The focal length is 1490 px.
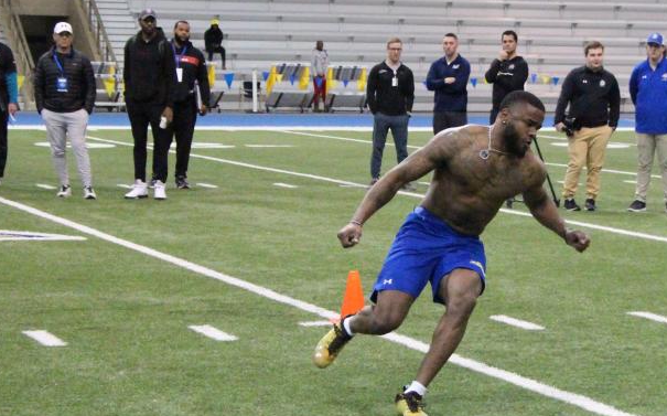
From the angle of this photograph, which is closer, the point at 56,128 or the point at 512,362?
the point at 512,362

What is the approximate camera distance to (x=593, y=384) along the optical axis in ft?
23.9

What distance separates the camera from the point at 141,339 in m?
8.17

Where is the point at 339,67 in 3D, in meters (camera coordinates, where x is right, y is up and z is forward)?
(0.15, 3.66, 38.85)

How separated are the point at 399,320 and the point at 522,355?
1.43 meters

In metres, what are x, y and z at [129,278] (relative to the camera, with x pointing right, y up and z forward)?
(-1.43, -0.50, 10.40)

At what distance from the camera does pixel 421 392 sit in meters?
6.48

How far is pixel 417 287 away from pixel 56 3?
114ft

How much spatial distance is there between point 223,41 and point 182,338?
33.2 m

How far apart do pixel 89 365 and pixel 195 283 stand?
9.25 ft

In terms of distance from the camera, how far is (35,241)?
1230cm

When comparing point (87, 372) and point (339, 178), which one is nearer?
point (87, 372)

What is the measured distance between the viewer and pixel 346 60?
41351mm

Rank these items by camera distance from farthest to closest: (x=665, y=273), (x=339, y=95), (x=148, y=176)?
(x=339, y=95)
(x=148, y=176)
(x=665, y=273)

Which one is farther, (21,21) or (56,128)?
(21,21)

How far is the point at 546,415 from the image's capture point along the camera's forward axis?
665cm

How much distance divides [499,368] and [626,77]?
3667 centimetres

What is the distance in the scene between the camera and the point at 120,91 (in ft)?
118

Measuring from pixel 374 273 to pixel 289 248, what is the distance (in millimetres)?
1378

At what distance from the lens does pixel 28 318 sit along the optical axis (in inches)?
345

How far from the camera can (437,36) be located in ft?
142

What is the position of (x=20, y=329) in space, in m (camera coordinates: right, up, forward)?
(-1.78, -0.69, 8.39)

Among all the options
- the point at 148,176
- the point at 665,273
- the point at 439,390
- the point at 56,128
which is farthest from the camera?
the point at 148,176
